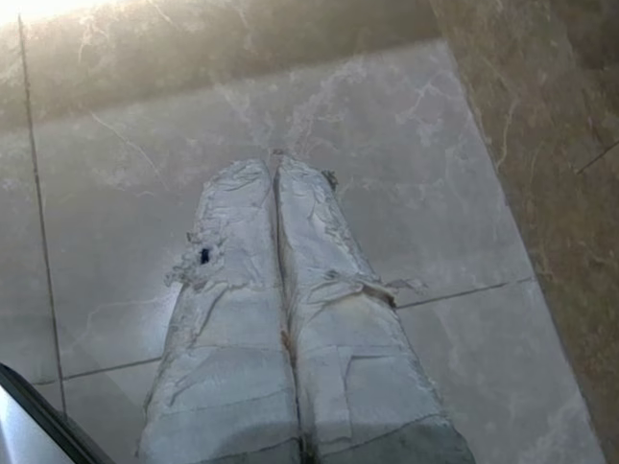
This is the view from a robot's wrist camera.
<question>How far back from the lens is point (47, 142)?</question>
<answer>0.771 m</answer>
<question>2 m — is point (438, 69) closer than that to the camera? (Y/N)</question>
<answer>Y</answer>
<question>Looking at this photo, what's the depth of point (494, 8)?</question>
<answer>0.730 m</answer>
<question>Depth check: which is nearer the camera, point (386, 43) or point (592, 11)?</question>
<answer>point (592, 11)</answer>
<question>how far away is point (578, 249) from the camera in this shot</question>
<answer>0.687 m</answer>
